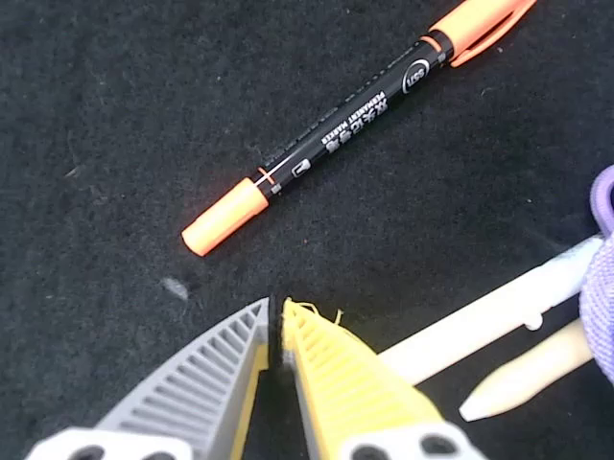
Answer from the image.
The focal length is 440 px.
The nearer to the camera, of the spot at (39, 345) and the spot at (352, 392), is the spot at (352, 392).
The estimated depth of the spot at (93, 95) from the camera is 0.139 m.
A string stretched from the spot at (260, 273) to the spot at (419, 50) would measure 0.087 m.
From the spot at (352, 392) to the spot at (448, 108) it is 0.100 m.
